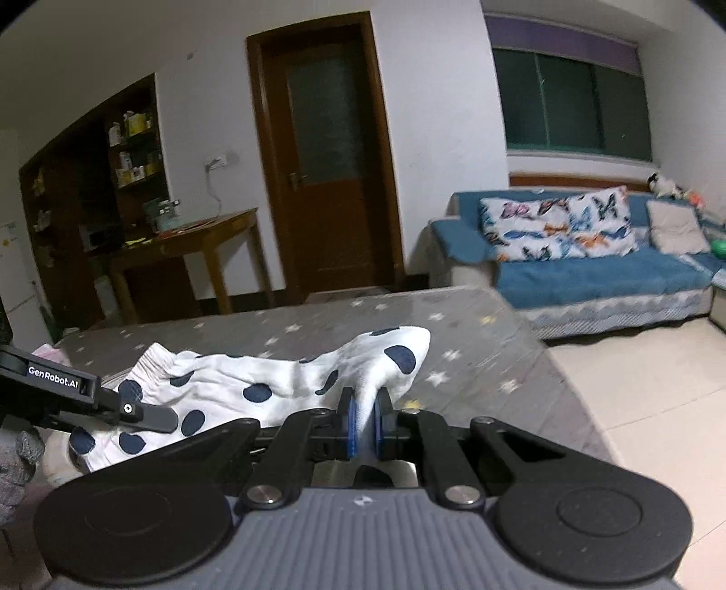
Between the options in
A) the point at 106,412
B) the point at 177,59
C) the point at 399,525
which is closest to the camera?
the point at 399,525

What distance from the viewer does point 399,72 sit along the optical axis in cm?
171.9

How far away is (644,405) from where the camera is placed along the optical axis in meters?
1.000

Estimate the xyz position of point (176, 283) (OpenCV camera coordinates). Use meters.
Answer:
(-1.512, -0.258, 2.429)

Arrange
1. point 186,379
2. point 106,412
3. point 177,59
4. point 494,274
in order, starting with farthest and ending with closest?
point 177,59, point 494,274, point 186,379, point 106,412

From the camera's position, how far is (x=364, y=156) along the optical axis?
2.195 metres

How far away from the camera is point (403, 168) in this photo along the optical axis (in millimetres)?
2005

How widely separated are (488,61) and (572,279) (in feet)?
4.951

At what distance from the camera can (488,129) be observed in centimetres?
183.6

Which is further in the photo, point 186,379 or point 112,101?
point 112,101

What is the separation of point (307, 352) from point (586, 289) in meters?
1.440

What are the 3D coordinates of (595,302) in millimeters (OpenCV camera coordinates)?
(1117, -62, 1344)

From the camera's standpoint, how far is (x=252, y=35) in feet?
5.306

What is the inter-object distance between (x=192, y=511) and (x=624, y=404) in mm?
1531

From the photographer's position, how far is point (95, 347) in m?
0.629

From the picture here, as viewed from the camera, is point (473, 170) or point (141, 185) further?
point (141, 185)

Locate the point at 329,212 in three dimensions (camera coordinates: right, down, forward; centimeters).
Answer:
(-24.4, -75.0, 235.9)

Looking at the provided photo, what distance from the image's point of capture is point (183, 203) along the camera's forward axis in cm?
217.1

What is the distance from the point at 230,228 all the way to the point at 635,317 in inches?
89.80

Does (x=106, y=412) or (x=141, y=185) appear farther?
(x=141, y=185)

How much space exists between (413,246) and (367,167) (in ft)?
2.143

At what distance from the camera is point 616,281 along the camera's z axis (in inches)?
53.34

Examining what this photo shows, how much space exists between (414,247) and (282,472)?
2.251 meters
